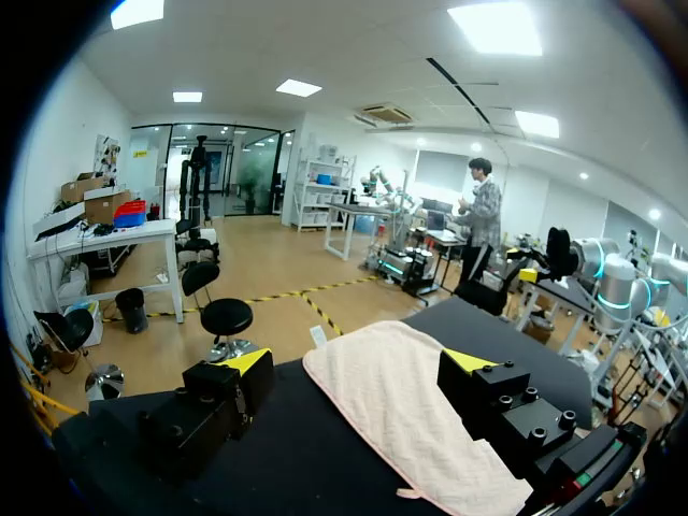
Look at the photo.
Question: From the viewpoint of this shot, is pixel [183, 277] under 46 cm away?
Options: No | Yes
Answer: No

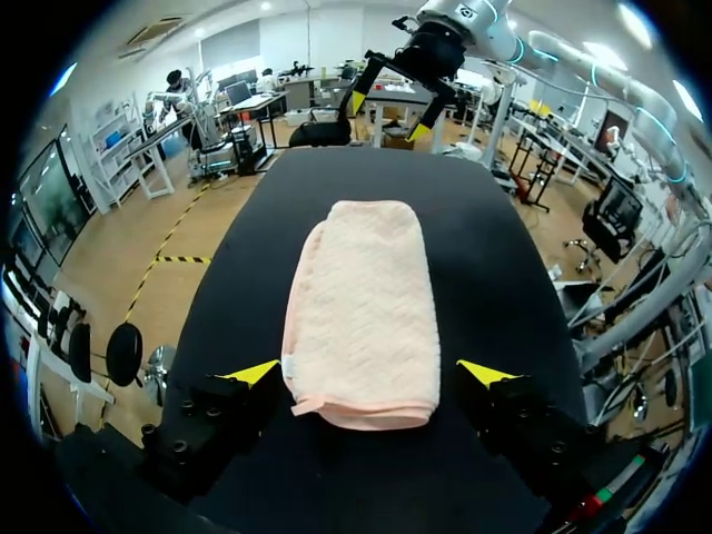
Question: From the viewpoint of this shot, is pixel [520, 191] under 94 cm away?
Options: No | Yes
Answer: No

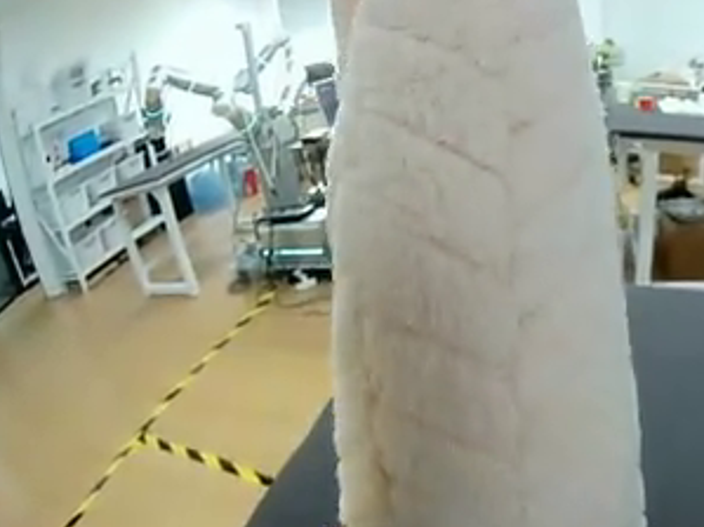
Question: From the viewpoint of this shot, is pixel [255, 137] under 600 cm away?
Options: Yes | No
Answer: Yes

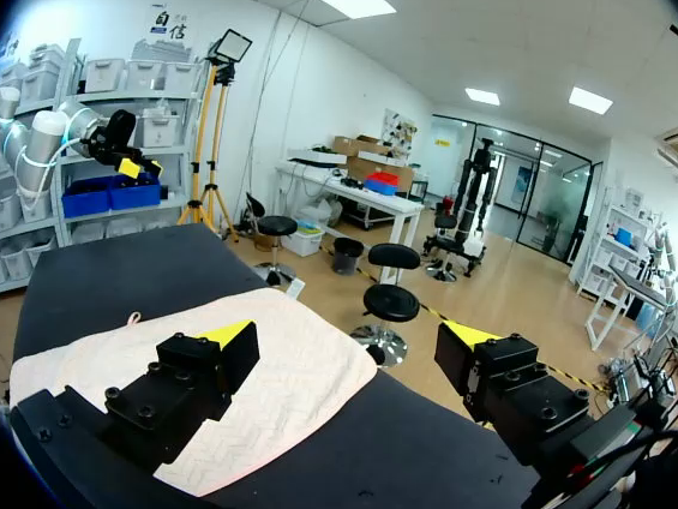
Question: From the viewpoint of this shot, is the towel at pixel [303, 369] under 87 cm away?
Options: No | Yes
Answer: Yes

